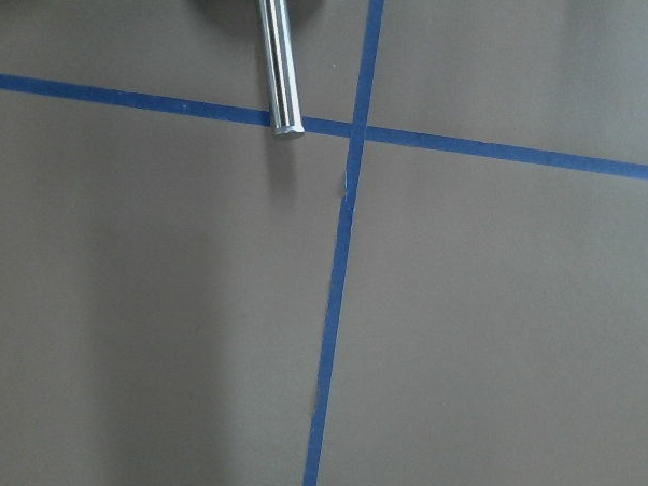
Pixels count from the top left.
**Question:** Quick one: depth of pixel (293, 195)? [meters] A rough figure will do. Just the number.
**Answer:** 0.34

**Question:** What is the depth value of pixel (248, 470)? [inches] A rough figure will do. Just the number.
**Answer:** 14

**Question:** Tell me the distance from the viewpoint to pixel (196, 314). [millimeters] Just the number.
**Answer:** 347

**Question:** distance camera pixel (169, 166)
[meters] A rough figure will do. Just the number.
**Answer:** 0.34

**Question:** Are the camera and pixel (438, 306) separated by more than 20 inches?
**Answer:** No.

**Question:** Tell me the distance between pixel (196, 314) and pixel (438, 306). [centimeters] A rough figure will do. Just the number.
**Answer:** 17

